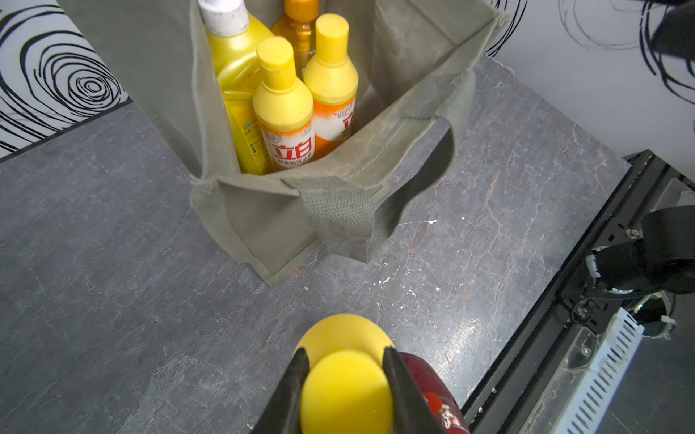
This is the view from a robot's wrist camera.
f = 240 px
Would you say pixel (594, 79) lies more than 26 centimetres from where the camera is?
Yes
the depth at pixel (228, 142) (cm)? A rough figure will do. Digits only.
14
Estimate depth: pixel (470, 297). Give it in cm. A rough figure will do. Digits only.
37
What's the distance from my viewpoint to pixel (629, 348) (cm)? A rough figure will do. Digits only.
35
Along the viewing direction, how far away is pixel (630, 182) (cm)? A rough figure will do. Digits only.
47
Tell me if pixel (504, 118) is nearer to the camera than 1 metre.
Yes
